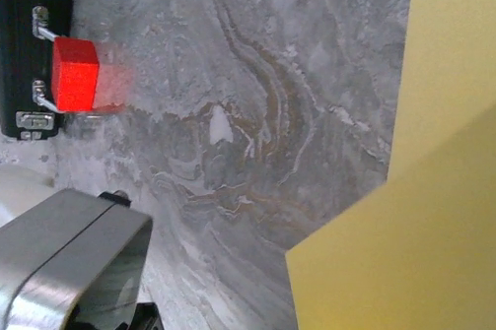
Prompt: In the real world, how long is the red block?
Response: 2.5 inches

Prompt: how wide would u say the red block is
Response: 1.4 inches

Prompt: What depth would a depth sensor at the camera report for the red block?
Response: 12.5 inches

